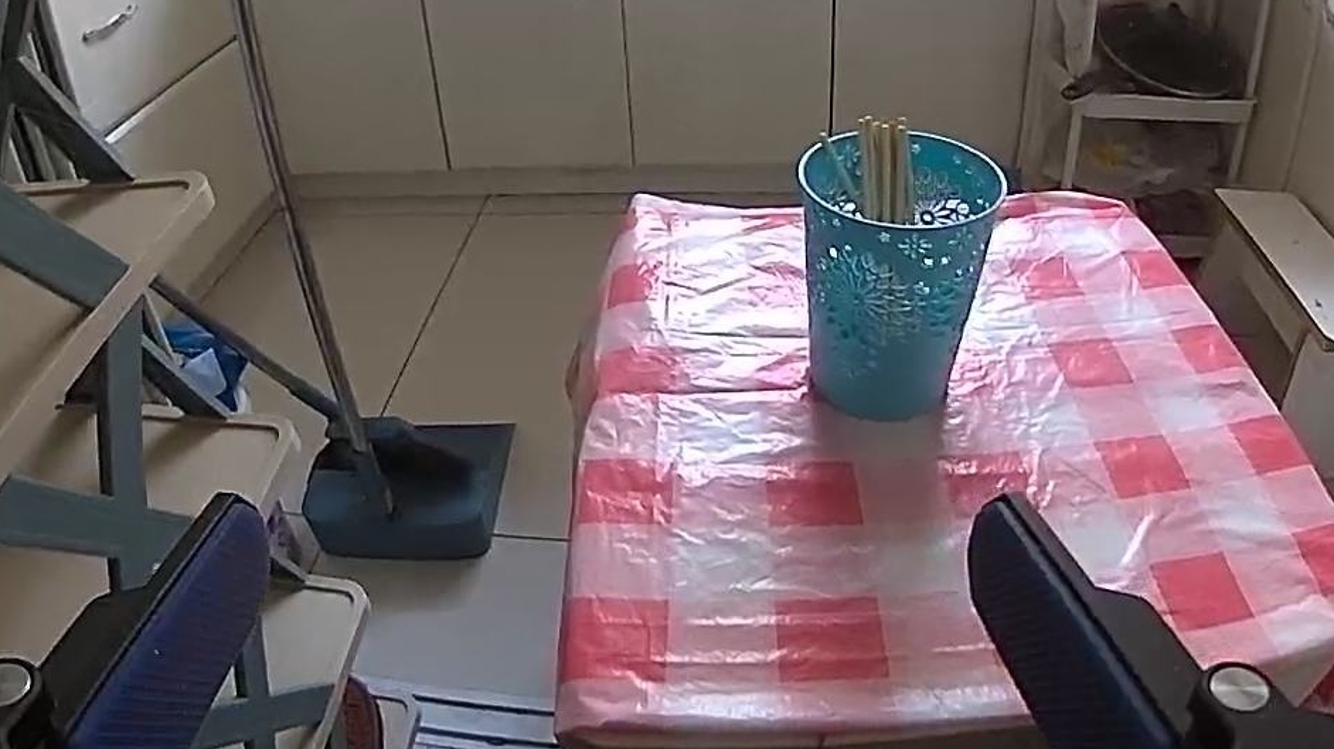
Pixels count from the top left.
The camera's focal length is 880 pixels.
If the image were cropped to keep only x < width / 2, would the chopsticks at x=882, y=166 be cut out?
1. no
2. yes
2.

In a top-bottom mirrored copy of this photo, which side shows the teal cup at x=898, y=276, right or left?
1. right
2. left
1.

